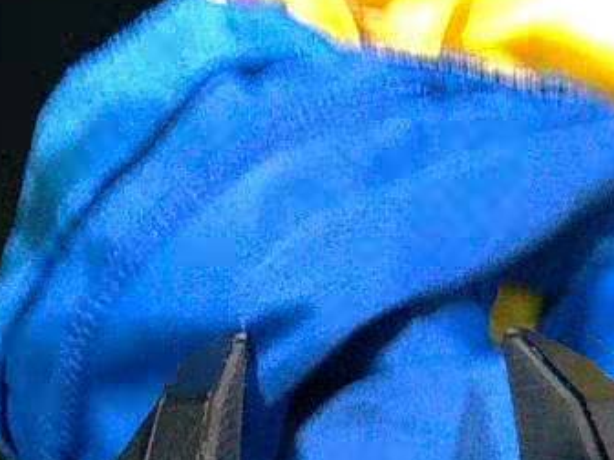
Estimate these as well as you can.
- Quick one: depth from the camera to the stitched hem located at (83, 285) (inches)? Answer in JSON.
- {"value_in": 5.5}
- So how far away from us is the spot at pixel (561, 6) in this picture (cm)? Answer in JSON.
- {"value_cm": 18.5}
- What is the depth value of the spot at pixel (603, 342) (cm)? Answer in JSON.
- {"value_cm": 12.8}
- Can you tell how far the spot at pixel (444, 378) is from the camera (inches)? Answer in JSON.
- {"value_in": 4.8}
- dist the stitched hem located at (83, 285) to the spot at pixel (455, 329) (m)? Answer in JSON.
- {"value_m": 0.070}
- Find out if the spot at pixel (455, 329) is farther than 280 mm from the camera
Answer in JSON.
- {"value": false}
